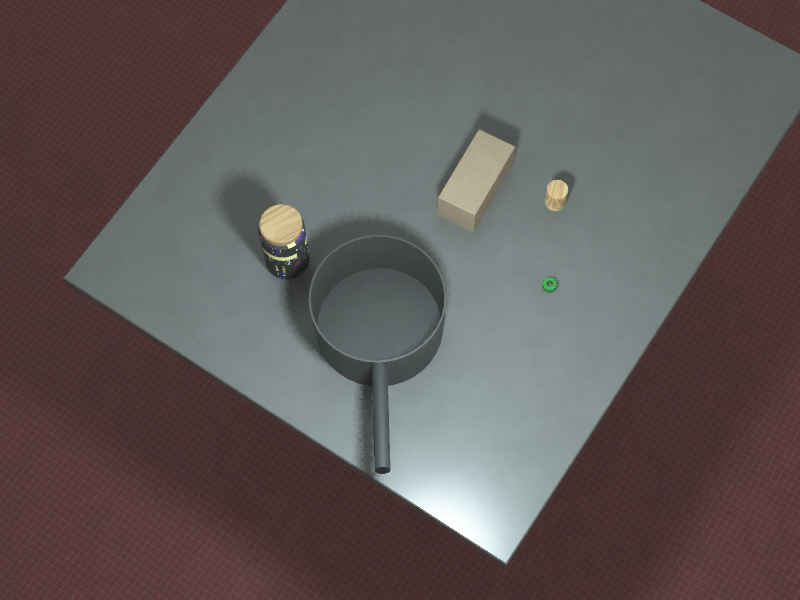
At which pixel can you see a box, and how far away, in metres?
(476, 180), 2.412 metres

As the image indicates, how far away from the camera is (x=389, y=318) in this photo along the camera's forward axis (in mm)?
2394

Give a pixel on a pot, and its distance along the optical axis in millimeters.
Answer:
(378, 318), 2394 millimeters

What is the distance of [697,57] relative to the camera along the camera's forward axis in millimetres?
2562

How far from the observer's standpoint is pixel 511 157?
244.8 cm

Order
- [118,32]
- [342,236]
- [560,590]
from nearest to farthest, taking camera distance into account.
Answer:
[342,236], [560,590], [118,32]

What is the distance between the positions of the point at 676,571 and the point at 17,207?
1.535 meters

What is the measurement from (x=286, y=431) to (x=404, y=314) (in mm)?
787

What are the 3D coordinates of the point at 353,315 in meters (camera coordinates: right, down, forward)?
(-0.071, 0.024, 2.396)

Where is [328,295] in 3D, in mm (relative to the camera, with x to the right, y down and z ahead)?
(-109, -7, 2409)

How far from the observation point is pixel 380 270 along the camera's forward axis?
7.951 feet

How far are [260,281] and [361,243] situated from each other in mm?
188

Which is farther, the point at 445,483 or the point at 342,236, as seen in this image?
the point at 342,236

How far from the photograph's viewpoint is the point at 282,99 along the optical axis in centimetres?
254.2

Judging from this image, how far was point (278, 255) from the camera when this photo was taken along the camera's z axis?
2.334 m

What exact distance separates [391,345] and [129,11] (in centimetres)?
143.1

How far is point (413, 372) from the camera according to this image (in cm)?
234.0

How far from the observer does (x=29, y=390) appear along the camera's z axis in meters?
3.149

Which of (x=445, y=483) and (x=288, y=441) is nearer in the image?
(x=445, y=483)
